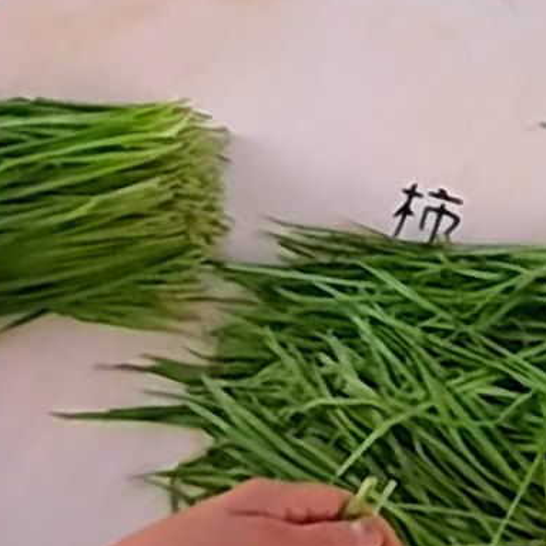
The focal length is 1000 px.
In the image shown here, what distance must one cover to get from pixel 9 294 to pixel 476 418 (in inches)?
12.84

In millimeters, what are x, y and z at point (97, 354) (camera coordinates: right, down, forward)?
(-115, 53, 693)

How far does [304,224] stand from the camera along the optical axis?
0.72m

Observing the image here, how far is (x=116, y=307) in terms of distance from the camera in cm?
69.7

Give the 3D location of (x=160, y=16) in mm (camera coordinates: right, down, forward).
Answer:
(-89, -206, 812)

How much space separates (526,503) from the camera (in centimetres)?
55.4

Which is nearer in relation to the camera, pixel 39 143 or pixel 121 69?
pixel 39 143

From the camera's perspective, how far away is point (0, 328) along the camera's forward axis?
28.16 inches

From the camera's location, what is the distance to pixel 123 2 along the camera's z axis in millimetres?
822

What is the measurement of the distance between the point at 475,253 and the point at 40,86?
36.4cm

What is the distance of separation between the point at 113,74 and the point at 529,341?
390 millimetres

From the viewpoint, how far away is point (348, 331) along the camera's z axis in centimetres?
64.3

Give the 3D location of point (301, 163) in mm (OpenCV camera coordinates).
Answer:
(22, -82, 746)

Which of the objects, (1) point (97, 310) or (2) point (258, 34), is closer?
(1) point (97, 310)

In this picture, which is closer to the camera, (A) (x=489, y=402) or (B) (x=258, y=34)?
(A) (x=489, y=402)

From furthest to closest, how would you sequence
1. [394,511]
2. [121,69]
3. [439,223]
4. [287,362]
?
1. [121,69]
2. [439,223]
3. [287,362]
4. [394,511]

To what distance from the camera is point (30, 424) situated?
67.9 centimetres

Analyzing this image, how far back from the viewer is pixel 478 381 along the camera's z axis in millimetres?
599

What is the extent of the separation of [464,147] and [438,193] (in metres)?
0.05

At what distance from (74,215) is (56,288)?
0.05 meters

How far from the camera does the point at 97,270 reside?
68.9cm

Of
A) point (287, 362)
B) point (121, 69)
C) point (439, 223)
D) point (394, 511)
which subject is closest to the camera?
point (394, 511)

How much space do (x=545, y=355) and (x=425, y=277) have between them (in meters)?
0.10
